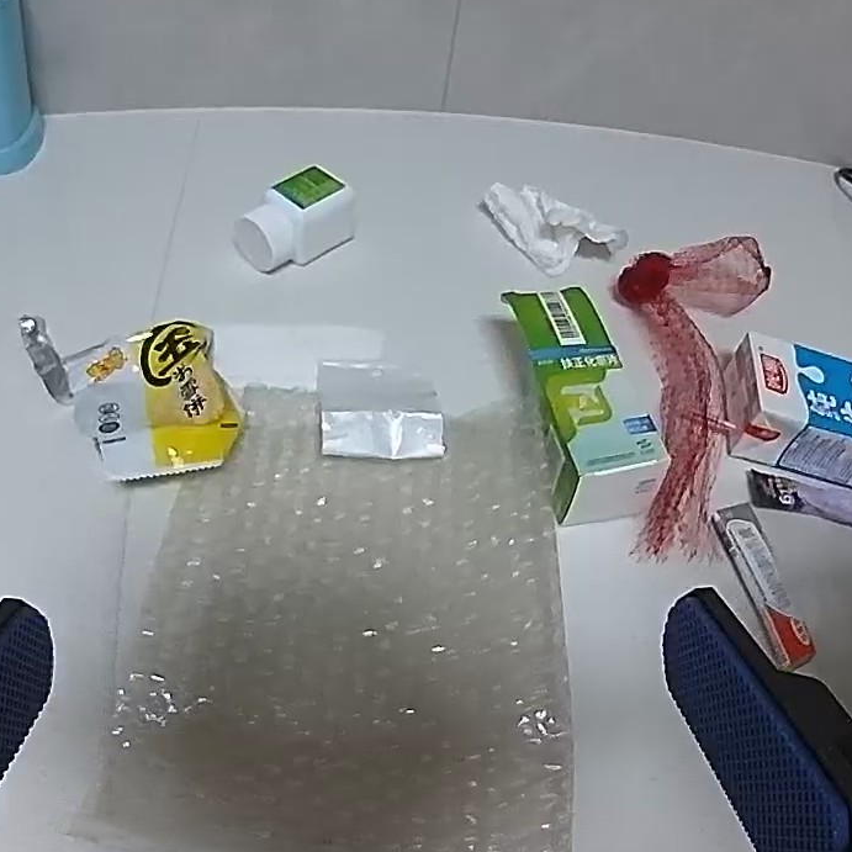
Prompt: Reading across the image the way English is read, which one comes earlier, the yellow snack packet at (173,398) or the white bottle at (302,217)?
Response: the yellow snack packet

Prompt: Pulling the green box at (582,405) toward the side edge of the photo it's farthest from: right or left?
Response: left

